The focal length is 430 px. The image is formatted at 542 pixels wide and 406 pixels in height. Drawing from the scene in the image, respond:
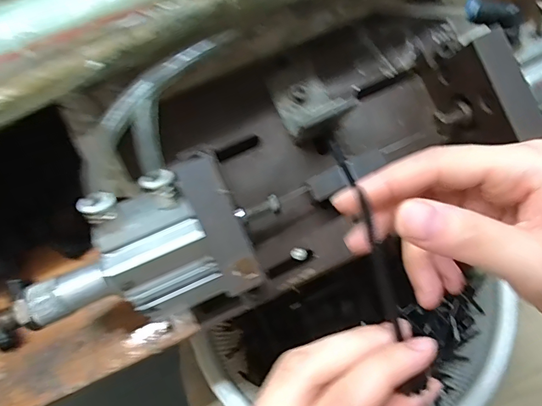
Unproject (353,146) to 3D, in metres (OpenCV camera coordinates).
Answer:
(0.057, -0.039, 0.291)

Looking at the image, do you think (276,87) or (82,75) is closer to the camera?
(82,75)

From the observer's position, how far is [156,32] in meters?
0.21

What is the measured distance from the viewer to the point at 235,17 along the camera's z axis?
222 mm

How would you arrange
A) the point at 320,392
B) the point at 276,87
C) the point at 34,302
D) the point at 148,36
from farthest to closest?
the point at 276,87
the point at 34,302
the point at 148,36
the point at 320,392

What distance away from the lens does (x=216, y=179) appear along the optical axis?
0.22 metres

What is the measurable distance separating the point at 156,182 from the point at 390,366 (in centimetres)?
14.2

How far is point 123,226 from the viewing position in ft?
0.76

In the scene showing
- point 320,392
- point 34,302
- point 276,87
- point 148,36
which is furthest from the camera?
point 276,87

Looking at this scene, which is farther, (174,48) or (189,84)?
(189,84)

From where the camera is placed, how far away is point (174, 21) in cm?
21.4

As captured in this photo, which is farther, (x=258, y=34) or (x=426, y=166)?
(x=258, y=34)

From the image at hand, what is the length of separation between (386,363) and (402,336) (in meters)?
0.02

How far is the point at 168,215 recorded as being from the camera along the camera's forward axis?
23.2cm

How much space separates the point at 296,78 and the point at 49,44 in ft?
0.47

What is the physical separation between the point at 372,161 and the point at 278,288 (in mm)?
104

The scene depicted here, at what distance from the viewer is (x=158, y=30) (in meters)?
0.21

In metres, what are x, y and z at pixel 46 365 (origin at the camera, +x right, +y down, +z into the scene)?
(-0.149, 0.109, 0.308)

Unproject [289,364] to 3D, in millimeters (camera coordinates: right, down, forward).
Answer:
(8, 61, 162)

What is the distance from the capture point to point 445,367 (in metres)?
0.44

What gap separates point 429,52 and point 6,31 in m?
0.23

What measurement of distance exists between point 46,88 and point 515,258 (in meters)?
0.22

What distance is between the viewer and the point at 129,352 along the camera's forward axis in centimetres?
30.1
